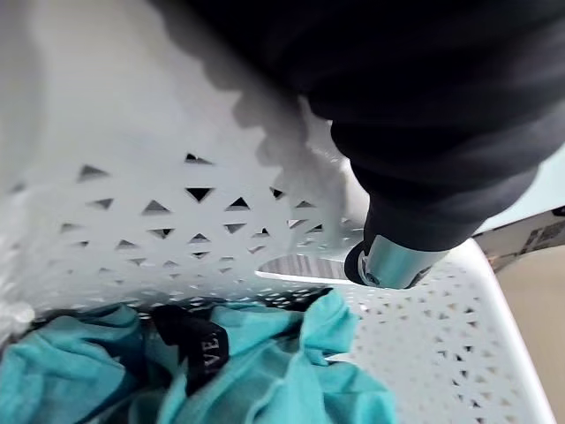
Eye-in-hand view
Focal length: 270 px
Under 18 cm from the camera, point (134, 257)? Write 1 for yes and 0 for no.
1
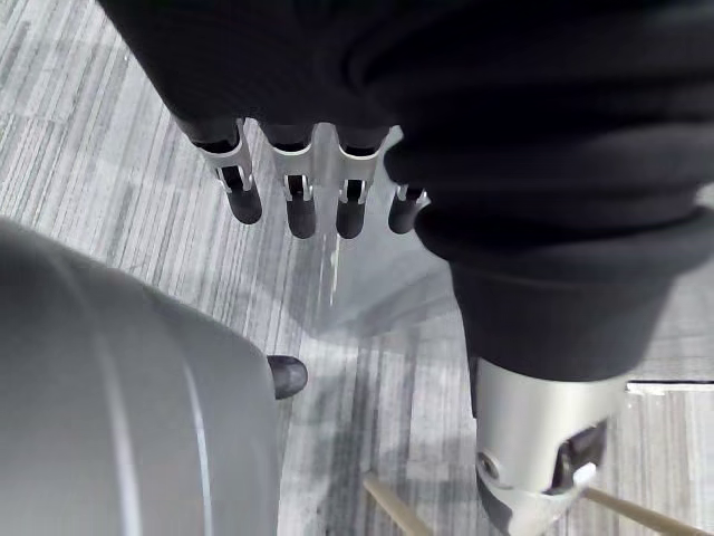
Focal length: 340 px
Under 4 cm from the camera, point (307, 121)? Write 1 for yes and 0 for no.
0
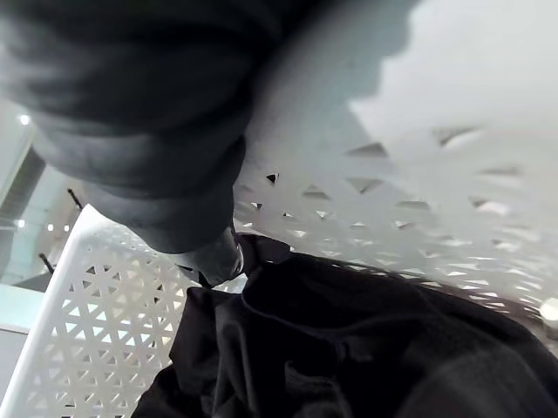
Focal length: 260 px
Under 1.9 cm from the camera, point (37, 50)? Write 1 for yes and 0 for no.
0
